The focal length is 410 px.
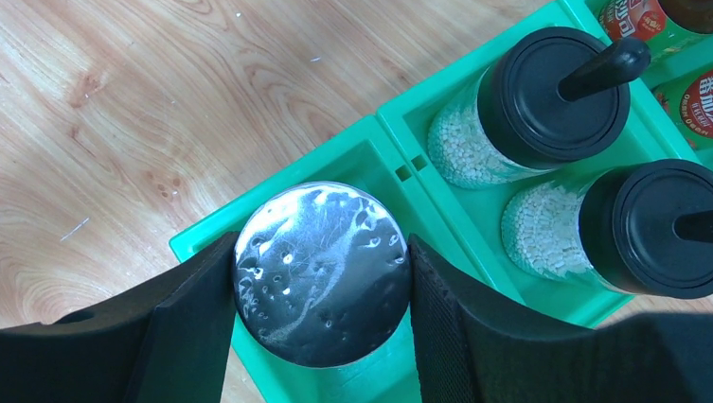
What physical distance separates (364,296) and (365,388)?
0.176 meters

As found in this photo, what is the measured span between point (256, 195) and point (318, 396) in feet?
0.438

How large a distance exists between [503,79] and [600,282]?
0.368 feet

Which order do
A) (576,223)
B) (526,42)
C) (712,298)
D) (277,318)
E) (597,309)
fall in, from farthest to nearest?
1. (712,298)
2. (597,309)
3. (576,223)
4. (526,42)
5. (277,318)

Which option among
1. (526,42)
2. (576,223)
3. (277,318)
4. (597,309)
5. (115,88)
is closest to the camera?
(277,318)

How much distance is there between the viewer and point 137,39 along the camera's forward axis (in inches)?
10.86

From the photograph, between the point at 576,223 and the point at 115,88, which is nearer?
the point at 576,223

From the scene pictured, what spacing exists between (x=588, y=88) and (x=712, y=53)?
16.6 centimetres

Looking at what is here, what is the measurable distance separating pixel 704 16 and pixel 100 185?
36.6 cm

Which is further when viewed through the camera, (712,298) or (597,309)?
(712,298)

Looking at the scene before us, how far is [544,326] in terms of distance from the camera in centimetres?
6.8

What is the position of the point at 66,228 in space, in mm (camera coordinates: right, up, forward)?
(-193, -18, 262)

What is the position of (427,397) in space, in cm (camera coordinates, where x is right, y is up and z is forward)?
(1.9, -5.2, 10.9)

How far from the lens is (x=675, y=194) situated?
182 mm

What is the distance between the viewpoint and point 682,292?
0.182m

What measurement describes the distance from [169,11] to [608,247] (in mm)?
306

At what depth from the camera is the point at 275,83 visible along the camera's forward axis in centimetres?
28.3

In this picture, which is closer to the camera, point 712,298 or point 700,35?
point 700,35

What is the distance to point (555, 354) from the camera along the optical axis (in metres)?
0.045

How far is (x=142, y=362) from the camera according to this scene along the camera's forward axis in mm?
74

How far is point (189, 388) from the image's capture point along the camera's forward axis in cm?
9.5

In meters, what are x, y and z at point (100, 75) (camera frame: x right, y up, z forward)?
(-0.178, 0.088, 0.271)

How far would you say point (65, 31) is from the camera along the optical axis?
0.889ft
